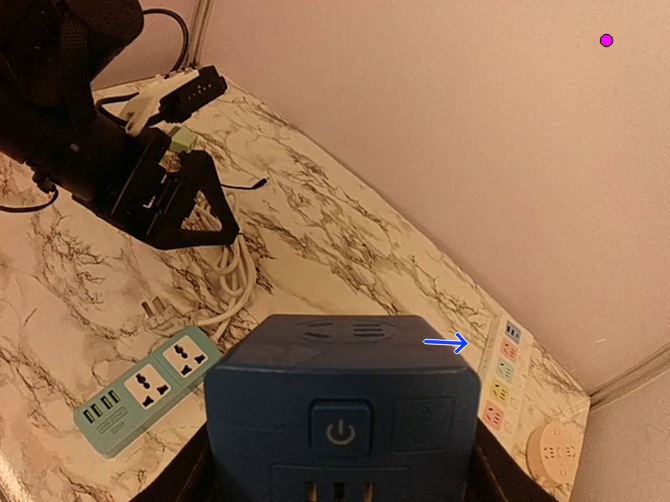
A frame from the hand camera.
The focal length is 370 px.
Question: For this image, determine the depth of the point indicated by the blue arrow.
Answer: 52.3 cm

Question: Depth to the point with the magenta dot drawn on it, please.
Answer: 35.6 cm

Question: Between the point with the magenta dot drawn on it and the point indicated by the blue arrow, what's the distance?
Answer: 49.9 cm

